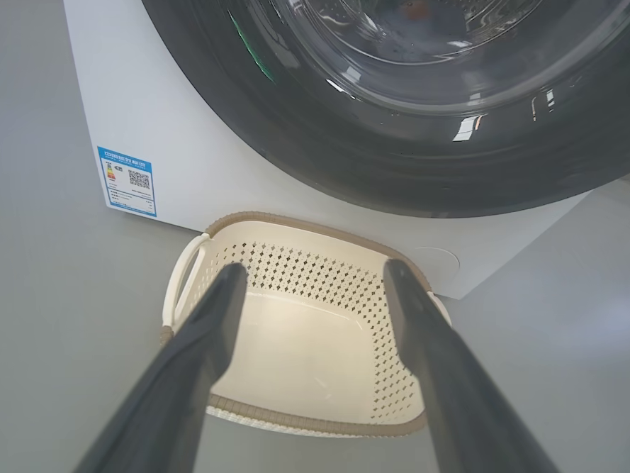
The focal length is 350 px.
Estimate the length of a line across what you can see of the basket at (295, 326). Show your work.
True size ~ 23.1 cm
Edge pixels: (290, 432), (301, 221)
Apparent size = sqrt((301 - 290)**2 + (432 - 221)**2) = 211 px
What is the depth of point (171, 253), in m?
0.502
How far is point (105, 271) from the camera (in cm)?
45.3
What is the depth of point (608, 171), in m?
0.305
